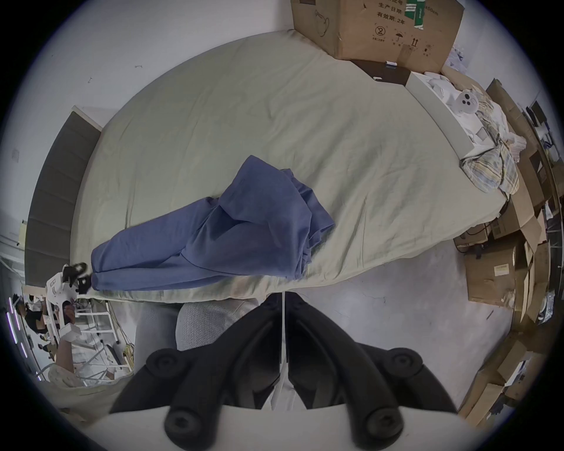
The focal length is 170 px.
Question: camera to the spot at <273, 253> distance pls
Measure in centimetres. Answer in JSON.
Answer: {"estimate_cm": 17.3}

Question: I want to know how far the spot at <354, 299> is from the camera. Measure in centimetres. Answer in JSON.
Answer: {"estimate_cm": 62.3}

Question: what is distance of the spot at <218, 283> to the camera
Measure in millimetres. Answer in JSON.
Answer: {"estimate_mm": 242}

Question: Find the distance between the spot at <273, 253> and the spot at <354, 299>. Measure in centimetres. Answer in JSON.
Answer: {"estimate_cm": 61.8}

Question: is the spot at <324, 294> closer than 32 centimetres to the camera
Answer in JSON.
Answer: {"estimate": false}

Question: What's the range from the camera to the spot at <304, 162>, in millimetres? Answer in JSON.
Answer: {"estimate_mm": 266}

